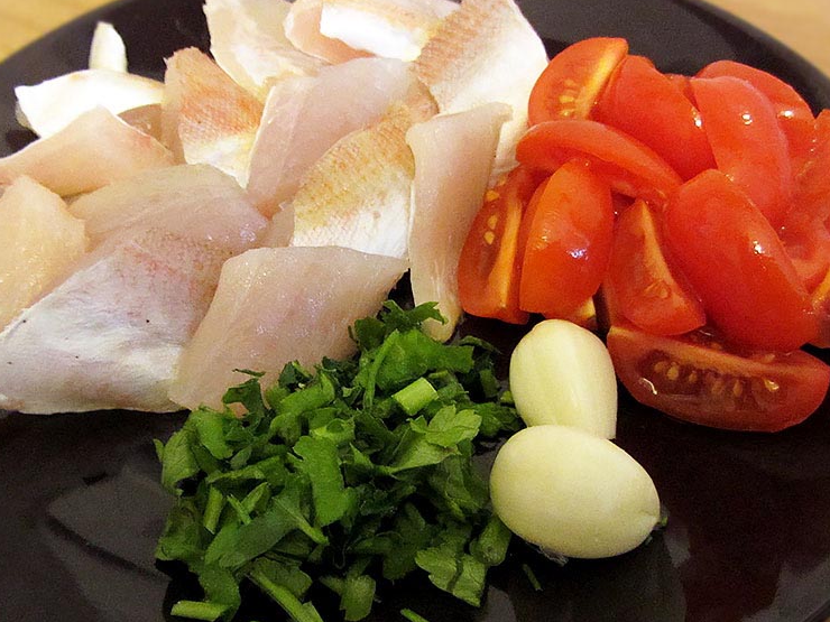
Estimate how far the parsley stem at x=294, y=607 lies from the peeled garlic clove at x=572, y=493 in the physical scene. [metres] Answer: 0.046 m
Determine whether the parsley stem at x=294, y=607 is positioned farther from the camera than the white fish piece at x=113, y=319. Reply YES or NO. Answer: NO
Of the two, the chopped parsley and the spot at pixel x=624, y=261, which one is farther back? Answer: the spot at pixel x=624, y=261
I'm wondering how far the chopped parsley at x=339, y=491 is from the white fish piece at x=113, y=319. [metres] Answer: 0.059 m
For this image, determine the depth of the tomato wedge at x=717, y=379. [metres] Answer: 0.229 m
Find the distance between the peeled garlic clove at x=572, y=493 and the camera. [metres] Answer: 0.206 m
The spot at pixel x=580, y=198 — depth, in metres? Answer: 0.240 m
